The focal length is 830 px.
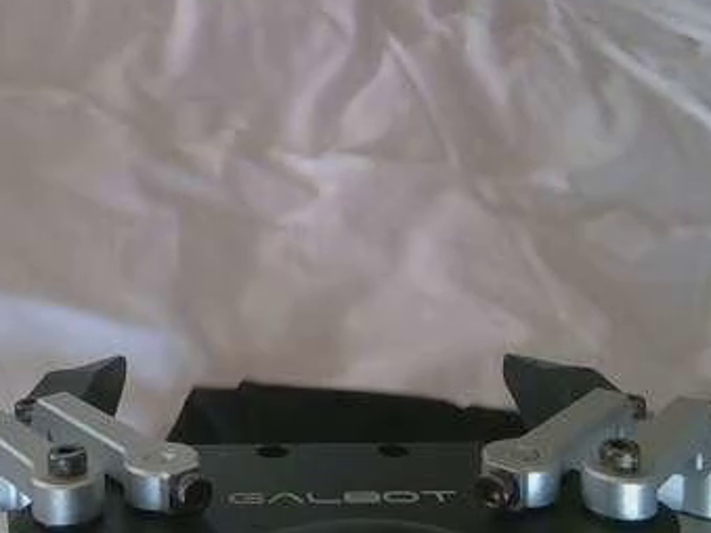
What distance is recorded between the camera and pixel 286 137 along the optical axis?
597mm

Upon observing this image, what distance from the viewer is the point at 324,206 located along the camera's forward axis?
0.515m

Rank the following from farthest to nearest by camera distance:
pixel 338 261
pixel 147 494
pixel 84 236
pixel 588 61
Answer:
pixel 588 61, pixel 338 261, pixel 84 236, pixel 147 494

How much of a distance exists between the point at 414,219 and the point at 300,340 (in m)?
0.141

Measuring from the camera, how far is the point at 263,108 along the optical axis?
0.624 metres

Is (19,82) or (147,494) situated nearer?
(147,494)

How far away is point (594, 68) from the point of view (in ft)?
3.137

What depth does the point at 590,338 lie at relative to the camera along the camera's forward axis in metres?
0.462

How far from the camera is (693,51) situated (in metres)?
1.170

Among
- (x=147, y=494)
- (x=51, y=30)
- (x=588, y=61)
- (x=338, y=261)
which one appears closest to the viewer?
(x=147, y=494)

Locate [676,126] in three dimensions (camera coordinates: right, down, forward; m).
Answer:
(0.323, -0.143, 0.861)

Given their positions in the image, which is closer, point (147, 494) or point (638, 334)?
point (147, 494)

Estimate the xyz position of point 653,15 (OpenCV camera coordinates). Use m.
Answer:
(0.489, -0.415, 1.378)

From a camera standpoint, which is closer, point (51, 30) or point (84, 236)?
point (84, 236)

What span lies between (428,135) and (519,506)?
1.725ft

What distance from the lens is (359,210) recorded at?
514 mm

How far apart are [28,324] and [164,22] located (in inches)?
16.46

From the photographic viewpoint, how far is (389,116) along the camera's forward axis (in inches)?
25.67

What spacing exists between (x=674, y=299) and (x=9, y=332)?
1.333 feet

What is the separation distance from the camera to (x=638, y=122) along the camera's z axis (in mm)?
816

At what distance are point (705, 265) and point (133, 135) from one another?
408 mm

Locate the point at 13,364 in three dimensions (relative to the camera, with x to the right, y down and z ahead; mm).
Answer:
(-137, 39, 324)

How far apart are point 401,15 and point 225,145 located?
0.421 meters
